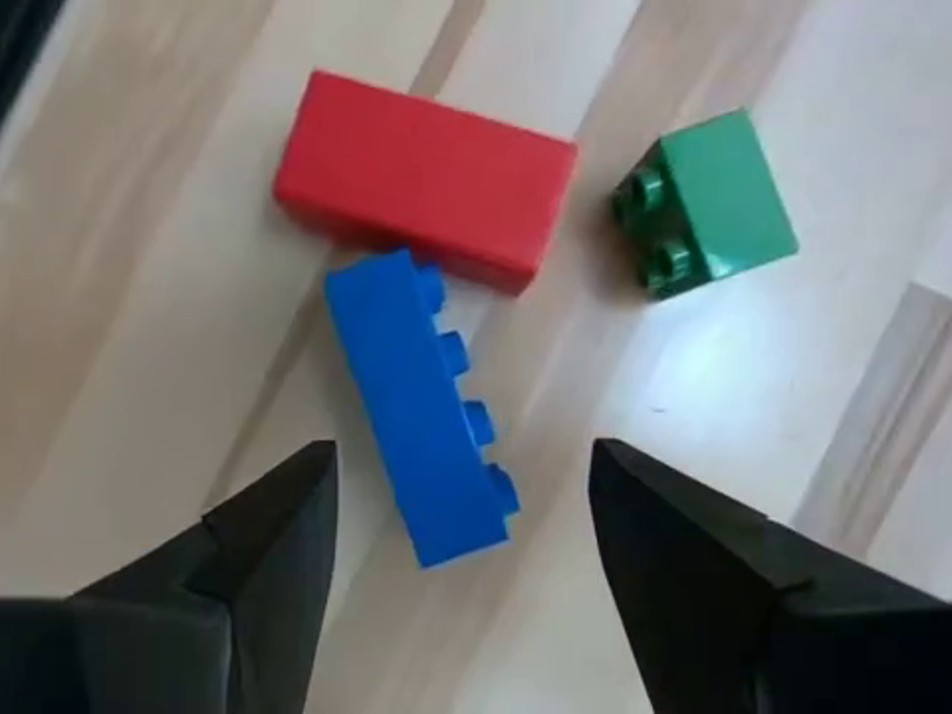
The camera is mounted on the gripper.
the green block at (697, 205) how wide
about 3.5 cm

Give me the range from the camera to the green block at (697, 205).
about 13.2 cm

